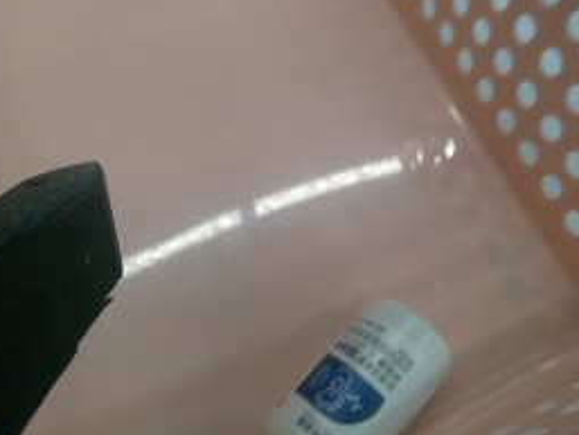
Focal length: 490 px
[request] Estimate, in the real 3D scene, the distance from pixel column 179, row 267 to pixel column 318, row 339. [millimeters] A rough figure will do.
[reply] around 53mm
[request] the depth at pixel column 426, row 352, in millimeters? A rough figure will do.
[reply] around 133mm
[request] Is pixel column 343, row 393 more remote from the camera than pixel column 559, row 267?
[reply] no
